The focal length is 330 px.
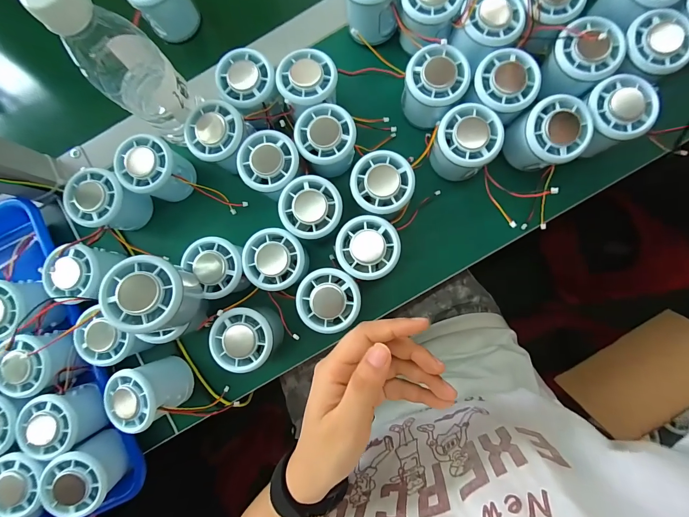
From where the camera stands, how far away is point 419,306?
19.84 inches

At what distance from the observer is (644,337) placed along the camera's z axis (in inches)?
17.11

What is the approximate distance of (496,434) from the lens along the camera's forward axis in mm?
280

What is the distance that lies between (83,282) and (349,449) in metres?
0.282

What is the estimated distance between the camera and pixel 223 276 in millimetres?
304

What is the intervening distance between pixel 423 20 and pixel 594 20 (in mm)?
151

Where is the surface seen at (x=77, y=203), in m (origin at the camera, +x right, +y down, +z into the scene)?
(-0.255, -0.052, 0.313)

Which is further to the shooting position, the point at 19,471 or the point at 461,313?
the point at 461,313

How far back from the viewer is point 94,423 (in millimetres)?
319

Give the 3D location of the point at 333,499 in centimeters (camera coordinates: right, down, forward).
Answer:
(-0.9, 18.8, 25.6)

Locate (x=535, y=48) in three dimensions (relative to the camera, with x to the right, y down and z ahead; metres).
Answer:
(0.200, -0.220, 0.344)

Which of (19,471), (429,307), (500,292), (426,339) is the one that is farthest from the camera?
(500,292)

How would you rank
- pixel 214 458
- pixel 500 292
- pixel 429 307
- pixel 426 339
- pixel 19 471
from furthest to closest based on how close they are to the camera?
pixel 500 292 → pixel 214 458 → pixel 429 307 → pixel 426 339 → pixel 19 471

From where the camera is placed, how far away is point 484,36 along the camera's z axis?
29.9 centimetres

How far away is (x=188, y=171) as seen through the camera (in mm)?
354

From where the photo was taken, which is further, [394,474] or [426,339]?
[426,339]

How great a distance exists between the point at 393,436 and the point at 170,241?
32.5cm

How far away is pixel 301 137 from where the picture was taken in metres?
0.312

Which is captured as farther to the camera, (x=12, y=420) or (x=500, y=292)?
(x=500, y=292)

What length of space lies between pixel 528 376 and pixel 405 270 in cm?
22.2

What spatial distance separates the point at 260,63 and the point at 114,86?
0.131 m

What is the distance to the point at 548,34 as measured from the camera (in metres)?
0.311

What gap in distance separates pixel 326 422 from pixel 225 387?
168 millimetres
